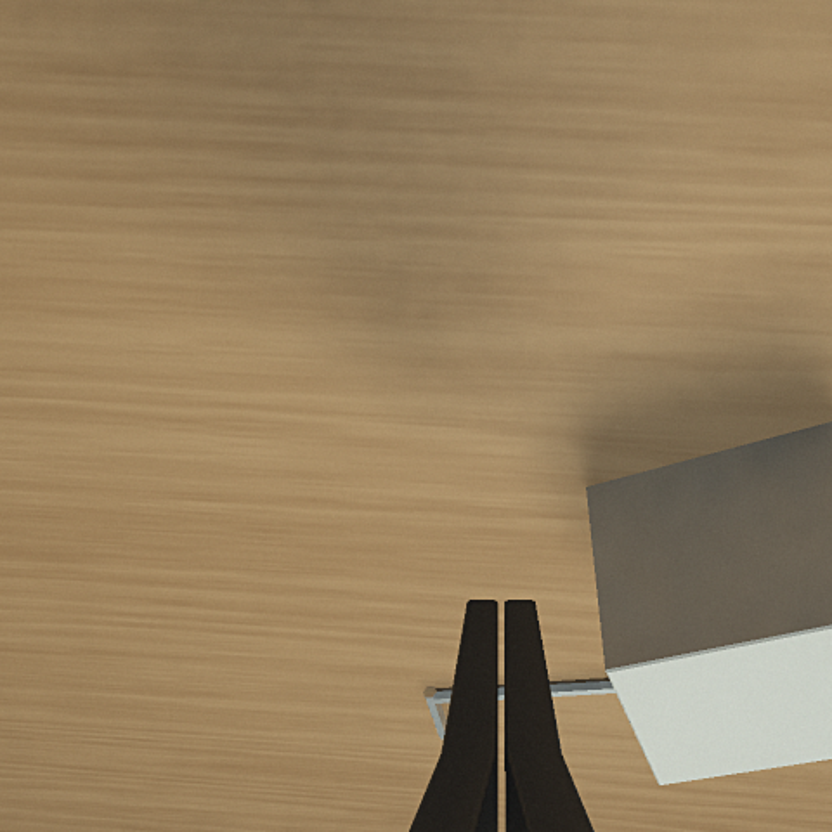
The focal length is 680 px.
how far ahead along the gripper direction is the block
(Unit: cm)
0.5 cm
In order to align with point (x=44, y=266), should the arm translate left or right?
left
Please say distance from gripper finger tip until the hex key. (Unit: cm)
9.8 cm
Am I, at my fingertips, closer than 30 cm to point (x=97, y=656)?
yes
